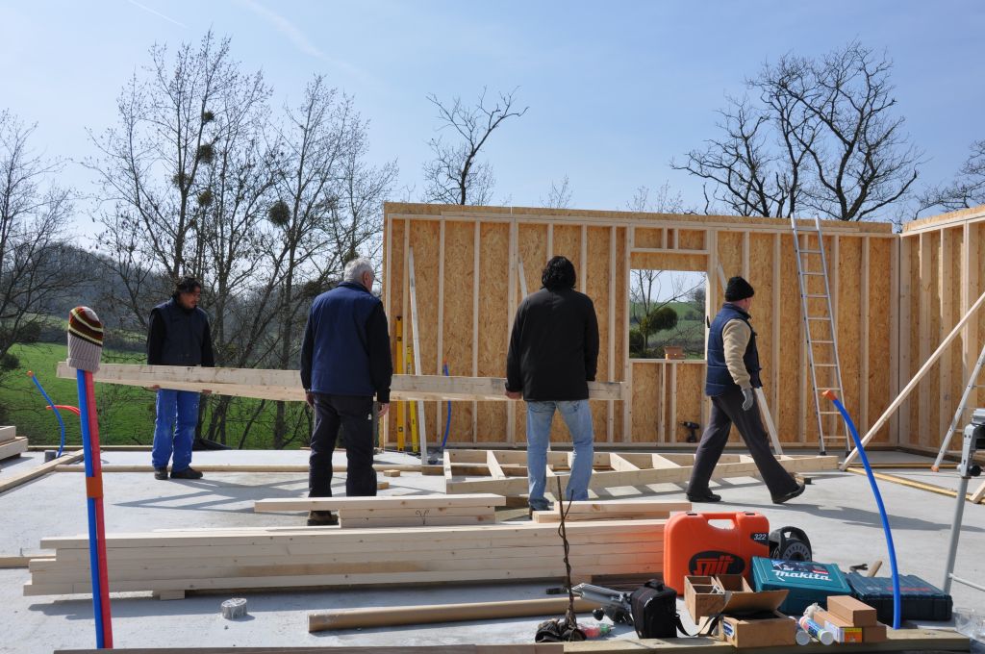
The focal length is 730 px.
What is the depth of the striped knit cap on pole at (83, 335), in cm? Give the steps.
Endpoints: (87, 306), (82, 371)
Real size ≈ 16.8 cm
Size in the image = sqrt((87 - 82)^2 + (371 - 306)^2) = 65 px
Distance from the camera = focal length * real size / size in the image = 730 * 16.8 / 65 = 188.7 cm
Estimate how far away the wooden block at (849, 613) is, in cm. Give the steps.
Endpoints: (827, 598), (877, 624)
Real size ≈ 21.3 cm
Size in the image = sqrt((877 - 827)^2 + (624 - 598)^2) = 56 px
Distance from the camera = focal length * real size / size in the image = 730 * 21.3 / 56 = 277.7 cm
